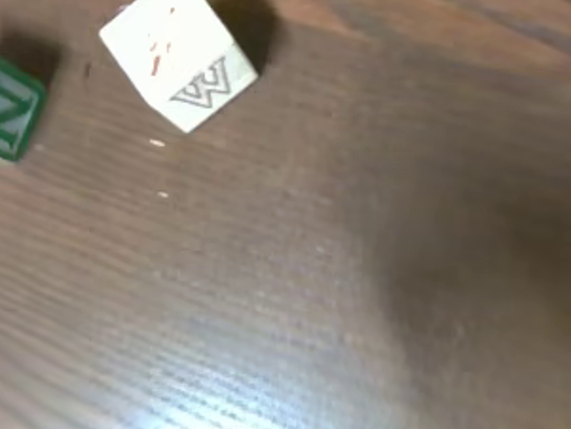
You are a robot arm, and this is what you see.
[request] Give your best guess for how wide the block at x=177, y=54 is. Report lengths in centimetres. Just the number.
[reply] 3.1
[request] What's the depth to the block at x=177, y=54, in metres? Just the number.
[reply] 0.176
